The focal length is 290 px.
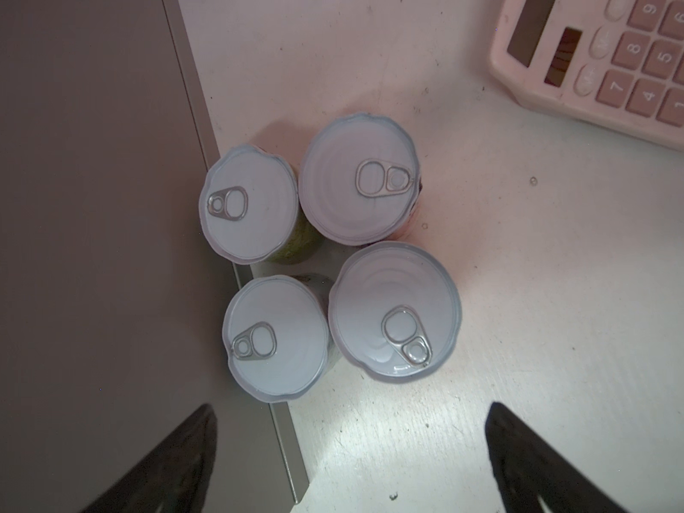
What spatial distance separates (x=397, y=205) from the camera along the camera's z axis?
0.17m

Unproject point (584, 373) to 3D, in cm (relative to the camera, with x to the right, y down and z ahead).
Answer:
(15.8, 7.2, 18.5)

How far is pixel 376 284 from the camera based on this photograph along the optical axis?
0.17 m

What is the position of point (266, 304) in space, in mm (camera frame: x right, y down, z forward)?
(-49, 29, 186)

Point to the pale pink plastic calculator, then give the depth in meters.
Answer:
[645, 66], 0.165 meters

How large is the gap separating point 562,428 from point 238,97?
0.35 metres

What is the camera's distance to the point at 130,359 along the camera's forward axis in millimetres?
143

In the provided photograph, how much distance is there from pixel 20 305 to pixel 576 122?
31.0 cm

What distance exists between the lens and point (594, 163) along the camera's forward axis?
188 millimetres

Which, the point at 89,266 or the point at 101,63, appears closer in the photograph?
the point at 89,266

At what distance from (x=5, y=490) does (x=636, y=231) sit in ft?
1.06

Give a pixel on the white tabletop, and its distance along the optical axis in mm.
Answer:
[552,275], 192 mm

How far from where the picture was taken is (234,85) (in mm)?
272

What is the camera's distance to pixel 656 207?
17.8 centimetres

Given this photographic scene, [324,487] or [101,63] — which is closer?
[101,63]

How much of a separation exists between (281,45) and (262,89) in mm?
41

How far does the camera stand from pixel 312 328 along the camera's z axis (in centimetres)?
17.7

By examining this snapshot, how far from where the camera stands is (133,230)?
0.550ft

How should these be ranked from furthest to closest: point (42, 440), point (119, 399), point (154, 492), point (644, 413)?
point (644, 413), point (119, 399), point (42, 440), point (154, 492)
